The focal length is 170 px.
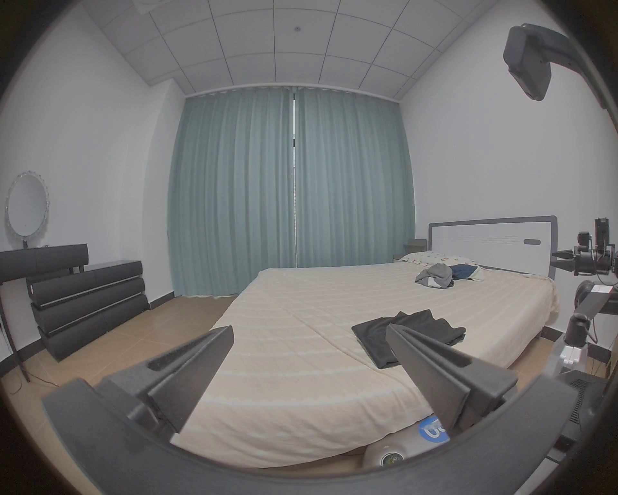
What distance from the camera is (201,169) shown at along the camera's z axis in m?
1.778

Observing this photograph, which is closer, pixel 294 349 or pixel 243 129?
pixel 294 349

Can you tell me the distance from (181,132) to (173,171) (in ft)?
2.044

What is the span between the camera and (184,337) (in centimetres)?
98.9

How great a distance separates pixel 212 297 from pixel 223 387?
1961 millimetres

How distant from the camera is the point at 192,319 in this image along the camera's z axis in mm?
1281

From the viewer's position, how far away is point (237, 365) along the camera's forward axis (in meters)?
0.337

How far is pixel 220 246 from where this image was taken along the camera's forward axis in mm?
1850

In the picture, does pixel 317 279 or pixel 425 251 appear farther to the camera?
pixel 425 251

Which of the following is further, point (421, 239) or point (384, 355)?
point (421, 239)

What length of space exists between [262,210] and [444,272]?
5.929 ft

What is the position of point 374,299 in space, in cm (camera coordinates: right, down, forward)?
(32.6, 25.3, 76.5)

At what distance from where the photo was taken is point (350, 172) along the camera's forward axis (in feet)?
6.419

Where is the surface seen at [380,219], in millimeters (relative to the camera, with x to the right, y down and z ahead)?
(943, -362, 2047)

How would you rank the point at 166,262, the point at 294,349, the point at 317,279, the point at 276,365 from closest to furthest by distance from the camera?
1. the point at 276,365
2. the point at 294,349
3. the point at 317,279
4. the point at 166,262

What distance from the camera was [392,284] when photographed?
3.252ft

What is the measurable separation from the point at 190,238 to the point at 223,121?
161.3 cm

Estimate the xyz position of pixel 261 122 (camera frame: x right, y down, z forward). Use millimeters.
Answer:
(-599, -1618, 1805)

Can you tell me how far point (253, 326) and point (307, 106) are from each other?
2562 millimetres

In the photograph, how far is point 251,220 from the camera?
1865mm

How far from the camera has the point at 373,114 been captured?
6.378 ft

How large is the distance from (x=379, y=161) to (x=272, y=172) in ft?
4.647

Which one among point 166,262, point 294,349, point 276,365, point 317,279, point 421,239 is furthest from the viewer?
point 421,239
